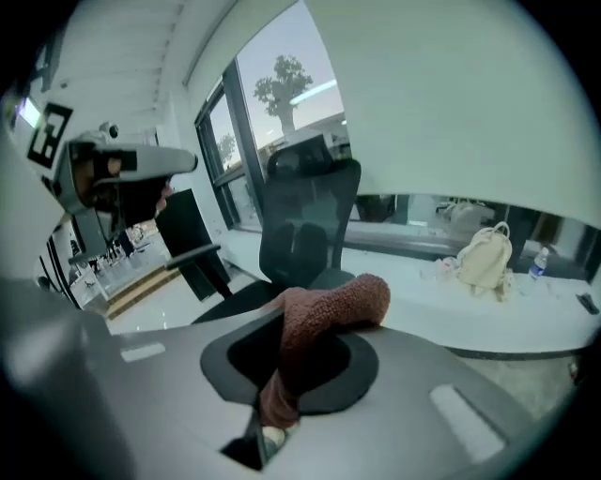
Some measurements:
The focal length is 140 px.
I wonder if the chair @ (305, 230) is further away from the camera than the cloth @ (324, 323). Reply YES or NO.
YES
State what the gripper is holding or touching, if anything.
a fuzzy reddish-brown cloth
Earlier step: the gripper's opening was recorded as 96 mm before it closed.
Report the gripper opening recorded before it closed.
96 mm
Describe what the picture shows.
A fisheye view of a bright indoor room with a black mesh office chair by the windows, a fuzzy brown cloth at the gripper, and a bag and bottle on a white ledge.
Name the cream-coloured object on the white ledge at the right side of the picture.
a backpack
